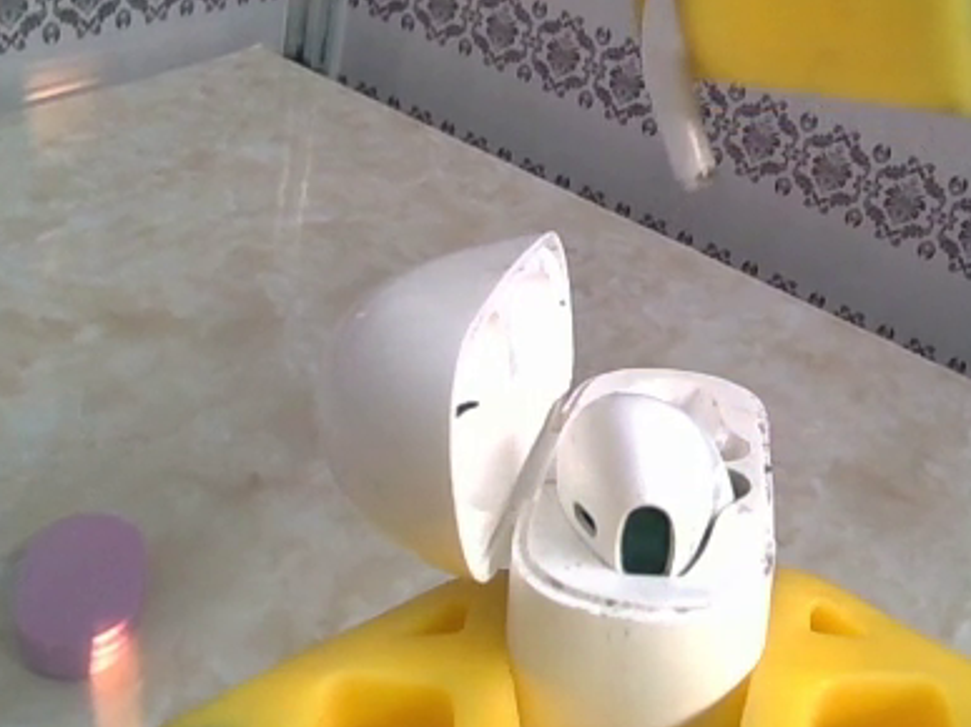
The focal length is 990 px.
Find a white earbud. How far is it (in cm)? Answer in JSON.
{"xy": [643, 480], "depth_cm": 7.2}
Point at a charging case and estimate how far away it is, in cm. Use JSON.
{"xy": [447, 399], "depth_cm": 6.9}
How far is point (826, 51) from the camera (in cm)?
12.2
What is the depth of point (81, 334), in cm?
49.1
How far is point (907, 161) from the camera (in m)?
0.725
